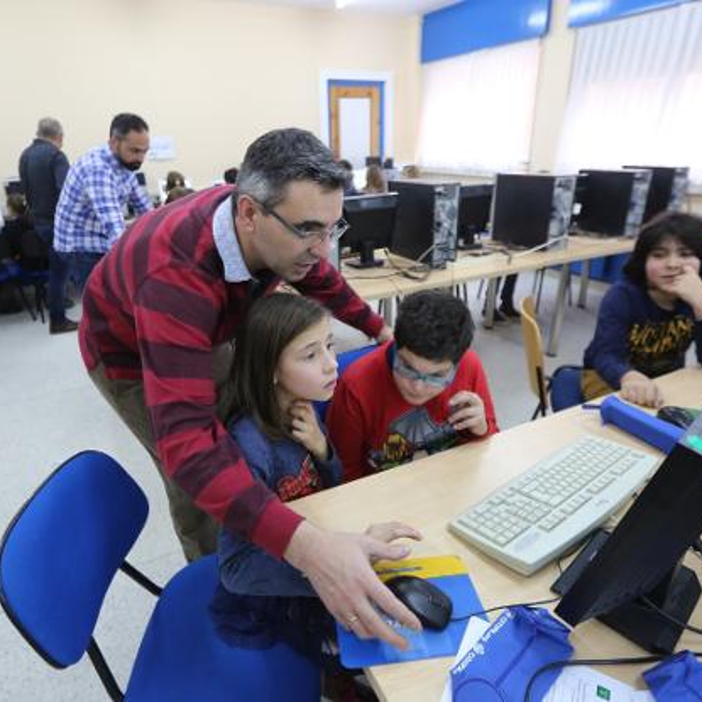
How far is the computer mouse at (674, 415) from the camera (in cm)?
112.3
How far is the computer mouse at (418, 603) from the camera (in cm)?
69.5
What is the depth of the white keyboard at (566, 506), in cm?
85.8
